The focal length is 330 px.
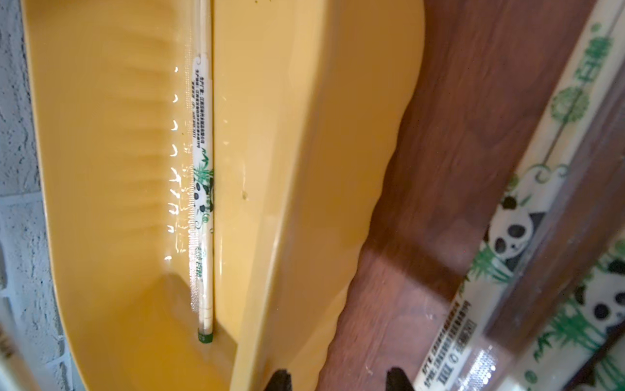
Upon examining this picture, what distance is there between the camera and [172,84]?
0.647ft

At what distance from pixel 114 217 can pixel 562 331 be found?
22.5 centimetres

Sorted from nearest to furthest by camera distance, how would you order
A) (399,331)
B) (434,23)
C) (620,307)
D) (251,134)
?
(620,307) → (434,23) → (399,331) → (251,134)

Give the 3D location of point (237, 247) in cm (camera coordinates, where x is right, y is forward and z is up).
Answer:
(-3.9, 18.1, -2.6)

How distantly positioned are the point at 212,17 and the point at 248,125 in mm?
53

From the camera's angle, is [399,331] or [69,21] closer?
[399,331]

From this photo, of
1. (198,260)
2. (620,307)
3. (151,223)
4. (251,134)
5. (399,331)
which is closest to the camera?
(620,307)

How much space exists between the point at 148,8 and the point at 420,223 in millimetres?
169

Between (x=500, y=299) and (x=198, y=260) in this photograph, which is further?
(x=198, y=260)

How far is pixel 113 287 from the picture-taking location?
21.7 centimetres

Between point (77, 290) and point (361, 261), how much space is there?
0.181 metres

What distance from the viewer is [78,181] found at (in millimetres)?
194

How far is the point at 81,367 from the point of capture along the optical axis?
19.8 cm

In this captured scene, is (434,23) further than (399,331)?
No

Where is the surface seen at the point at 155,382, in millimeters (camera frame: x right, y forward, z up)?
(-89, 195, -100)

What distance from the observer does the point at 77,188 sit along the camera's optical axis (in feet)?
0.636

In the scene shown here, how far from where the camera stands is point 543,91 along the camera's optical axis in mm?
75

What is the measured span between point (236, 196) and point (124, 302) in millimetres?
112

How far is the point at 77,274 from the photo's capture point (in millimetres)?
205

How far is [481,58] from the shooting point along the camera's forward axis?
0.273 ft

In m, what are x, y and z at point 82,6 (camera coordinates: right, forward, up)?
(-0.104, 0.165, 0.081)

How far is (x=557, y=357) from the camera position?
0.081 meters

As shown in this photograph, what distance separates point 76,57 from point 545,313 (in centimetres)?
21.9
